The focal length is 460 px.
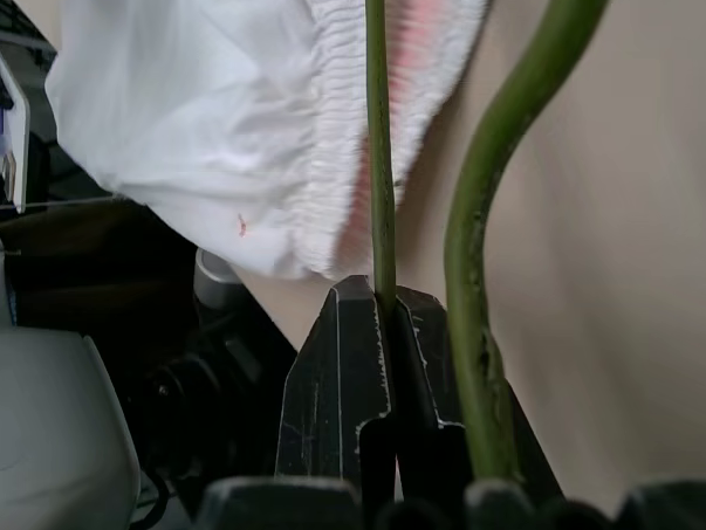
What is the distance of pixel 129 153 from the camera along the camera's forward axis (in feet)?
0.75

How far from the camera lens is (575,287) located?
0.12 m

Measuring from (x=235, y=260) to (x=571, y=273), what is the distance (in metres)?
0.12

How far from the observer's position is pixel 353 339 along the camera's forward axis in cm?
6.6

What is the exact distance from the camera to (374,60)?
0.08 m

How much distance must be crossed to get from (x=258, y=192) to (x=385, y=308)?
0.10 meters

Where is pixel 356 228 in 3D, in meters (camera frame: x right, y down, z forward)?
(0.001, -0.011, 0.141)

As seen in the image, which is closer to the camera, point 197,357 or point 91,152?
point 91,152

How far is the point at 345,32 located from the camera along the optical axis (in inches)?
5.20

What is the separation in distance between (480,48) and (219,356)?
30.4cm

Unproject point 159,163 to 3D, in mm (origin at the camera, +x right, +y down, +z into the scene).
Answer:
(-88, -47, 208)

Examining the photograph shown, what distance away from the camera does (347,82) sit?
0.14 m

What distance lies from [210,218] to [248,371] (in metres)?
0.20

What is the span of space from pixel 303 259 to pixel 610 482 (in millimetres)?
108

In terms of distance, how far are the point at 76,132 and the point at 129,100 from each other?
0.06 m

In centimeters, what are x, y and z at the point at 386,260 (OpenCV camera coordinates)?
(0.6, -0.1, 8.3)

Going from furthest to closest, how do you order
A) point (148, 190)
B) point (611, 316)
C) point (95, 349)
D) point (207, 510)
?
point (95, 349) > point (148, 190) > point (611, 316) > point (207, 510)

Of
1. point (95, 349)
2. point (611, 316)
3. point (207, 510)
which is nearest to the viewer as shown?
point (207, 510)

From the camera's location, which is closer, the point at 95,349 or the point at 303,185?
the point at 303,185

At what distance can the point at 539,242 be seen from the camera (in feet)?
0.41

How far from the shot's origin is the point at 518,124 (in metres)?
0.06

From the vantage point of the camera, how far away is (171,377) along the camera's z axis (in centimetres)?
33.6

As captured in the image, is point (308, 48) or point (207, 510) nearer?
point (207, 510)
